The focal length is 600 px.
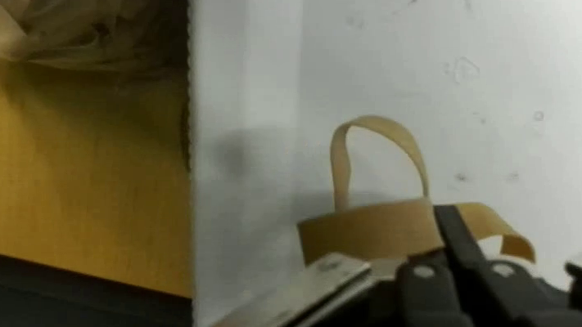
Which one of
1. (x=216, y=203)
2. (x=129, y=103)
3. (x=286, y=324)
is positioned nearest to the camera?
(x=286, y=324)

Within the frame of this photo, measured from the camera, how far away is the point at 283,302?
0.112 meters

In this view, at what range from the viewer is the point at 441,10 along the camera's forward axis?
216 mm

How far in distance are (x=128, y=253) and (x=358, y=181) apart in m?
0.268

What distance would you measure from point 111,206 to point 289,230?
0.763 ft

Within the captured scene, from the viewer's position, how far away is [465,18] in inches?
8.47

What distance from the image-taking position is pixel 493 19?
8.42 inches

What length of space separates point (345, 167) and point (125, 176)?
9.56 inches

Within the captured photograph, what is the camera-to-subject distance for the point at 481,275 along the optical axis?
12.3cm

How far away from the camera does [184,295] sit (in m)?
0.456

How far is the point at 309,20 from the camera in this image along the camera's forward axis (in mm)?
222

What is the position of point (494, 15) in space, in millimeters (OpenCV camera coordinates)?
(73, -53, 213)

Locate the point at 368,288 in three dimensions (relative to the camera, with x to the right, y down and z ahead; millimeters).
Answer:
(16, 25, 119)

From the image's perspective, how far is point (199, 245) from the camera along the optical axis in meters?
0.259

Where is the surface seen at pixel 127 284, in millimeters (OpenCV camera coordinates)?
(-124, 93, 464)

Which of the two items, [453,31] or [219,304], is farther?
[219,304]

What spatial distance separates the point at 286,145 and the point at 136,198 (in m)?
0.231

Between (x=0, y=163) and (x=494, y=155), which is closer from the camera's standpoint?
(x=494, y=155)

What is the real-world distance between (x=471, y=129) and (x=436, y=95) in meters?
0.019

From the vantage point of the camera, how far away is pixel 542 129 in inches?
8.73

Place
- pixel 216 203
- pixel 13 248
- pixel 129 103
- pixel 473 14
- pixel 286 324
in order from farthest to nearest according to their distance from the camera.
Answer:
pixel 13 248 > pixel 129 103 > pixel 216 203 > pixel 473 14 > pixel 286 324

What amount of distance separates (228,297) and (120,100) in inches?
8.02

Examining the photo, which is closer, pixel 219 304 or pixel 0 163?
pixel 219 304
